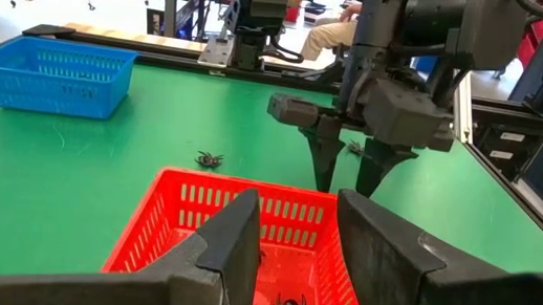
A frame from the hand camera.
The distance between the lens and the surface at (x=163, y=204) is 26 centimetres.
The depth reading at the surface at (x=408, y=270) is 6 centimetres.
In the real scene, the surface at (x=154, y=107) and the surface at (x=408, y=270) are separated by 45 centimetres, point to point.
